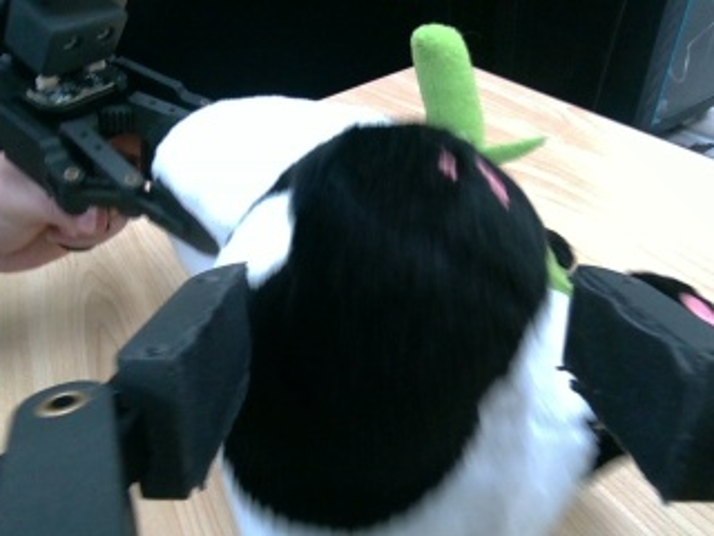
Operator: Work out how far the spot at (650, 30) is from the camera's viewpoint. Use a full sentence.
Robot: The spot at (650, 30) is at a depth of 1172mm.
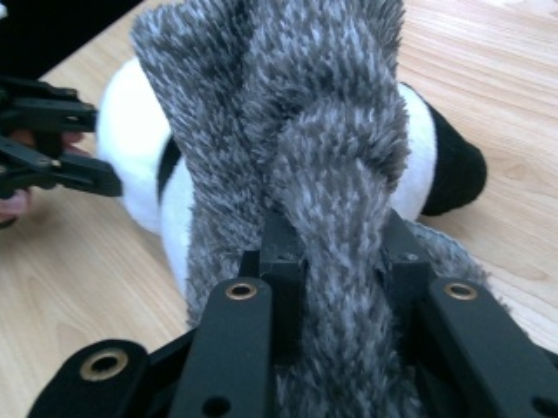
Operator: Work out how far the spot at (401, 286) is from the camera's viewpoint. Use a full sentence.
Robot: The spot at (401, 286) is at a depth of 73mm.
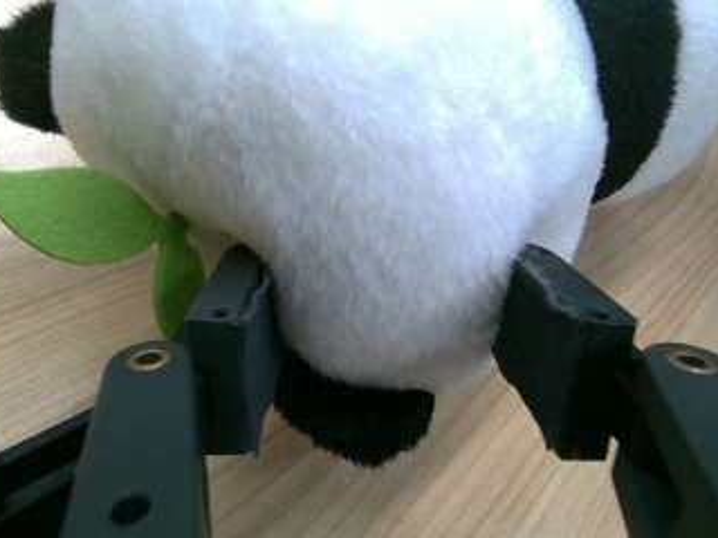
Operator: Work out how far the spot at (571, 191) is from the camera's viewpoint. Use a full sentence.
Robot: The spot at (571, 191) is at a depth of 97mm.
